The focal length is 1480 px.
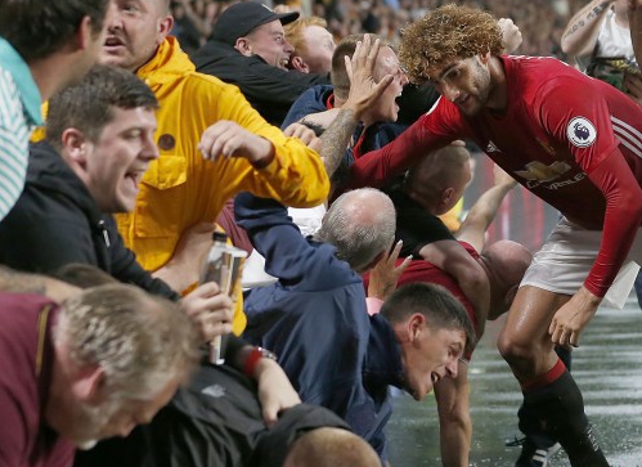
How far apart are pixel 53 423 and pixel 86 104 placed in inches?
44.7

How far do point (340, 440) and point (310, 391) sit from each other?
1.30 m

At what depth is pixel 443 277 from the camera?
6.13 metres

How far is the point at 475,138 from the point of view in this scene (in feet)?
18.3

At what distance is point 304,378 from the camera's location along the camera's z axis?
191 inches

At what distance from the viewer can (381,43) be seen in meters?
5.72

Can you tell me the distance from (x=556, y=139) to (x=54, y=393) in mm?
2853

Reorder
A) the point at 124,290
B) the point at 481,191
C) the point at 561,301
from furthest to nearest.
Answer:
the point at 481,191 → the point at 561,301 → the point at 124,290

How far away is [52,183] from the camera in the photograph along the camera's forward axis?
3600 millimetres

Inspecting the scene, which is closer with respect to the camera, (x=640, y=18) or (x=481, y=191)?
(x=640, y=18)

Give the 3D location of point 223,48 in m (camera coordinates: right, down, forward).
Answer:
(-0.44, -0.83, 6.69)

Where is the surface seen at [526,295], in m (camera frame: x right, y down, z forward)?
(0.82, 0.25, 5.86)

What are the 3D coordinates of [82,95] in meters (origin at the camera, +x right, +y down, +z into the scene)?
(-0.60, -0.35, 3.80)

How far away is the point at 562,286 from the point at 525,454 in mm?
863

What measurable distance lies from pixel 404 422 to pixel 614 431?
1099mm

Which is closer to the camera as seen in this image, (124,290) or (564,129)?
(124,290)

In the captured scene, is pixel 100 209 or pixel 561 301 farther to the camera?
pixel 561 301

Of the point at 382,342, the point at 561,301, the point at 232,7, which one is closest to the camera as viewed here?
the point at 382,342

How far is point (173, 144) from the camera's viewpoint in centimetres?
485

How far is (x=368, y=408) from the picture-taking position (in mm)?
4938

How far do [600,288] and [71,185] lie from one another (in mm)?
2242

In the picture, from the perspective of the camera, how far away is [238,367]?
4.07 metres

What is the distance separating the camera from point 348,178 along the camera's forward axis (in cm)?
584
